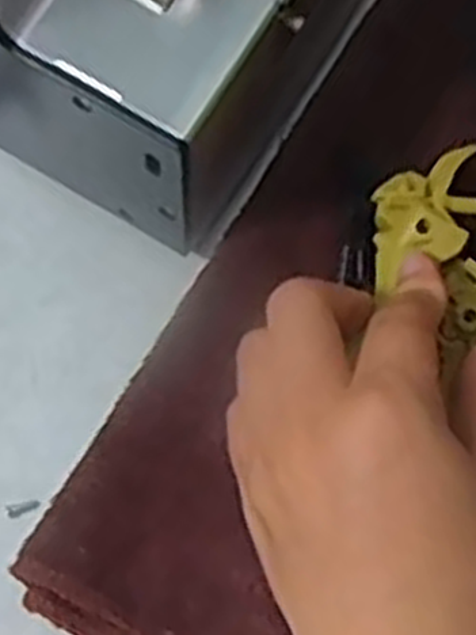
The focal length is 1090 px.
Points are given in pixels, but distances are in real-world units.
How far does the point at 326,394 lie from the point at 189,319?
71mm

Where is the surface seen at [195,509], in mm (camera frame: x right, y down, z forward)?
(-13, 58, 323)

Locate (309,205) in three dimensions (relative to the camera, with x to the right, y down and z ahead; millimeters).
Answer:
(23, -35, 352)

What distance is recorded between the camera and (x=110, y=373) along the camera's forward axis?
1.132 feet

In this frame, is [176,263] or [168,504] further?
[176,263]

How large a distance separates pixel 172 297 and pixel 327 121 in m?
0.077

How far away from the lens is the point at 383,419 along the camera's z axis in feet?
0.892

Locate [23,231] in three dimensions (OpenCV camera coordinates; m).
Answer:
(-0.070, -0.028, 0.361)

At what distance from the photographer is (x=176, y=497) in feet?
1.057

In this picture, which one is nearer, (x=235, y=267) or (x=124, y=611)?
(x=124, y=611)

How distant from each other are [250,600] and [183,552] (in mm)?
24

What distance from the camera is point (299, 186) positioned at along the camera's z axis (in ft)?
1.173

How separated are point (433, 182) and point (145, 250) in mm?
93

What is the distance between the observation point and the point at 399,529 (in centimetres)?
27.3

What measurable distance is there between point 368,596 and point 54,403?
0.407 ft

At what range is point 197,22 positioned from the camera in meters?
0.296

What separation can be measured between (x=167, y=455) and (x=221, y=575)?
0.040 m

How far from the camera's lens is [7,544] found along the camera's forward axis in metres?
0.327

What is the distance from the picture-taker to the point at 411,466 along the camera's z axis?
0.274m

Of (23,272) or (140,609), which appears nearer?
(140,609)

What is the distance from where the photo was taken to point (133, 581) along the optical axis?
312 millimetres
